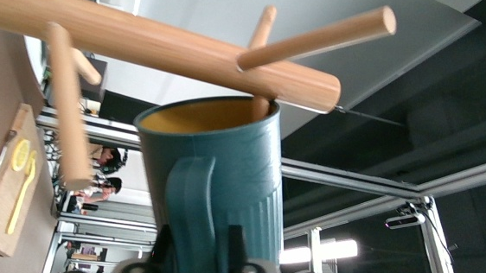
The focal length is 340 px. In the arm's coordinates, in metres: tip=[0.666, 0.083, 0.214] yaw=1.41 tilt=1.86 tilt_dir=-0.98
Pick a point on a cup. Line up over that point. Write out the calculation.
Cup: pixel (213, 158)
Where the gripper would land: (203, 243)
Gap right in the image ~ 0.043 m
Gap up in the image ~ -0.022 m (as if seen from straight overhead; perspective puts the point's pixel above the landing spot)
Image right, in the arm's axes = (cos(yaw), sin(yaw)) = (cos(1.41), sin(1.41)) = (0.160, 0.987)
Image up, in the arm's axes = (-sin(yaw), cos(yaw)) = (-0.987, 0.160)
Move = gap right * image right + gap up * image up = 0.043 * (0.160, 0.987) + (-0.022) * (-0.987, 0.160) = (0.029, 0.039) m
New position = tip + move = (0.666, 0.083) + (0.029, 0.039) = (0.695, 0.122) m
Length of the move = sqrt(0.029**2 + 0.039**2) = 0.049 m
Lined up already (within 0.02 m)? 0.049 >= 0.02, so no
